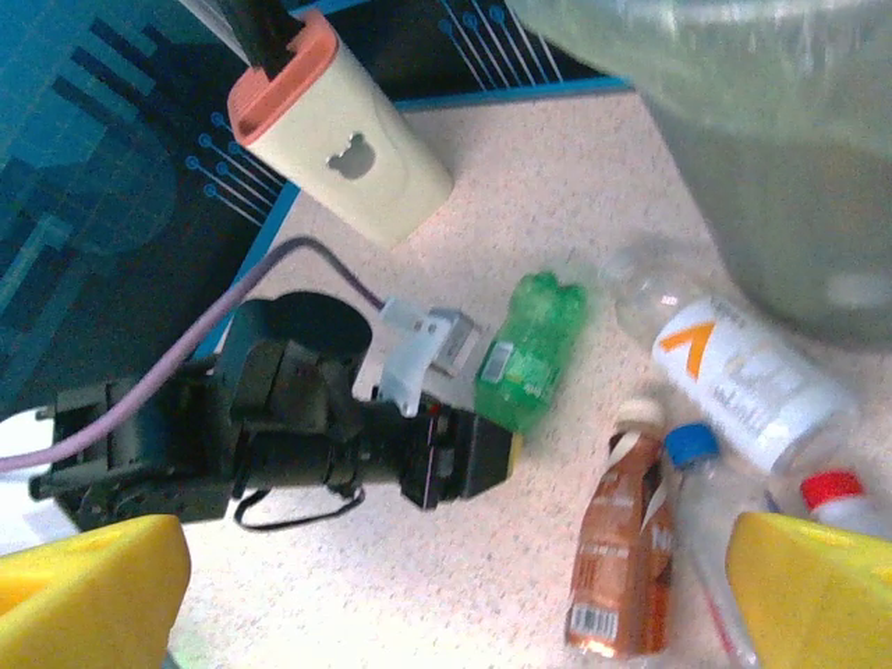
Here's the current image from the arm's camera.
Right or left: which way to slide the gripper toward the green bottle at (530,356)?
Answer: Pretty sure it's right.
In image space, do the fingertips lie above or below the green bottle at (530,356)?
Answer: The fingertips appear below the green bottle at (530,356) in the frame.
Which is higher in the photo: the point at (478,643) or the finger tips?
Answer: In the photo, the finger tips appear higher than the point at (478,643).
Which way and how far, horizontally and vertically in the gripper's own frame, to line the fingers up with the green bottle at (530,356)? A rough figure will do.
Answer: The gripper should go 6 centimeters right and 12 centimeters down.
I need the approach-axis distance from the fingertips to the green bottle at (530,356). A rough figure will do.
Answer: About 30 centimeters.
